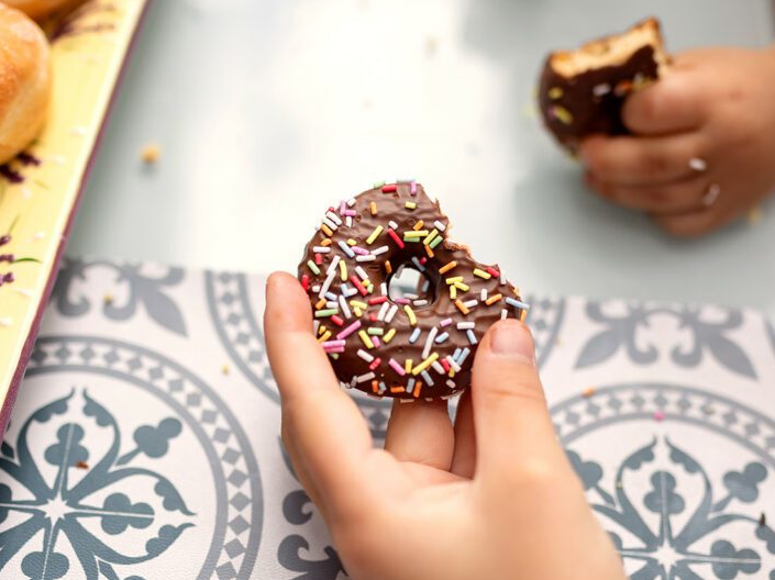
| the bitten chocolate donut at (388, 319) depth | 30.1 centimetres. |
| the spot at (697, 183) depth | 36.3 centimetres. |
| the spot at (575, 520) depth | 26.8 centimetres. |
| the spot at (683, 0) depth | 41.7 centimetres. |
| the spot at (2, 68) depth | 31.4 centimetres. |
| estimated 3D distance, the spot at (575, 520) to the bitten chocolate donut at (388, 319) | 7.3 centimetres. |
